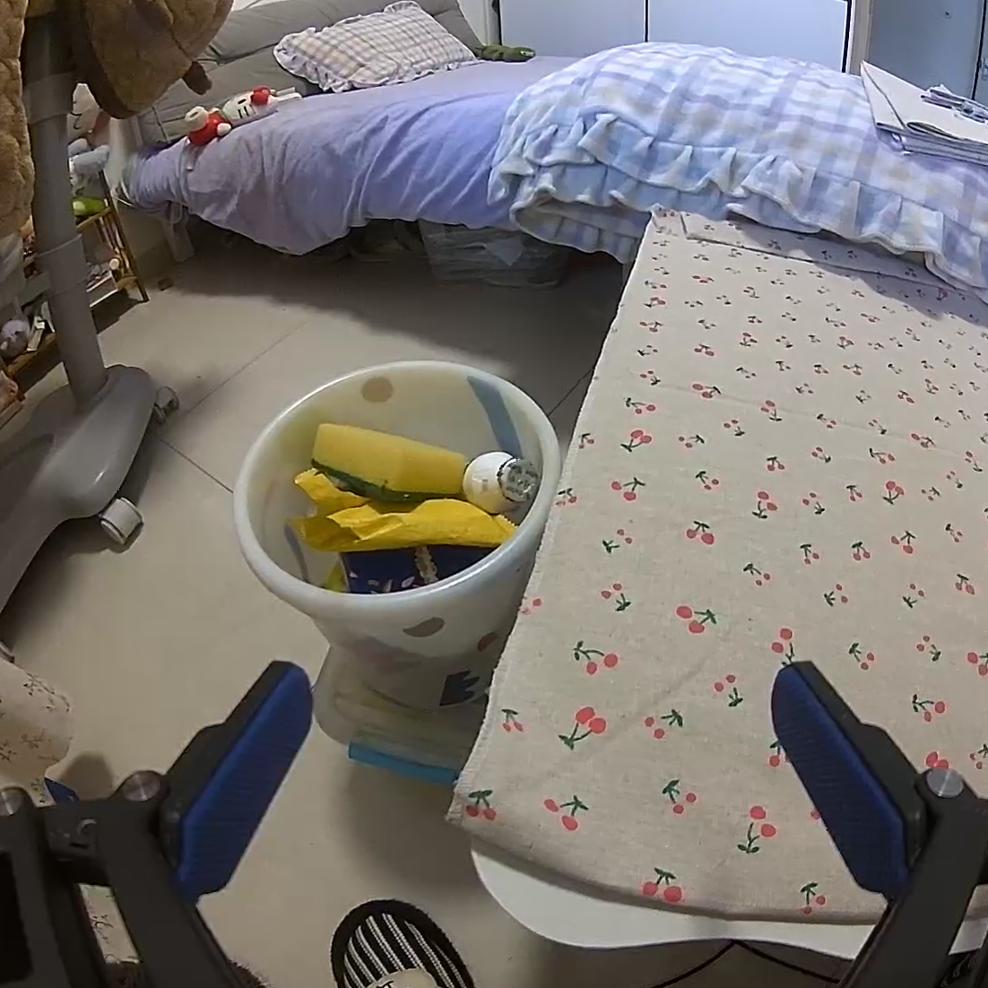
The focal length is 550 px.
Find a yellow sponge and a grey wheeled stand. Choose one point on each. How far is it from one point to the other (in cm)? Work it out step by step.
Yellow sponge: pixel (376, 464), depth ~ 30.2 cm
Grey wheeled stand: pixel (72, 456), depth ~ 61.2 cm
Offset across the image ~ 62.5 cm
Depth offset = 61.2 - 30.2 = 31.0 cm
Total distance = sqrt(offset across the image**2 + depth offset**2) = sqrt(62.5**2 + 31.0**2) = 69.8 cm
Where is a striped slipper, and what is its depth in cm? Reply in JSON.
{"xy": [391, 954], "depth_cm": 32.2}
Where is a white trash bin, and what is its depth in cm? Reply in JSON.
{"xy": [426, 646], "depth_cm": 28.0}
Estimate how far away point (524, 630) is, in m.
0.222
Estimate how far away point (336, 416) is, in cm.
34.7
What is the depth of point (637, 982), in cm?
33.9
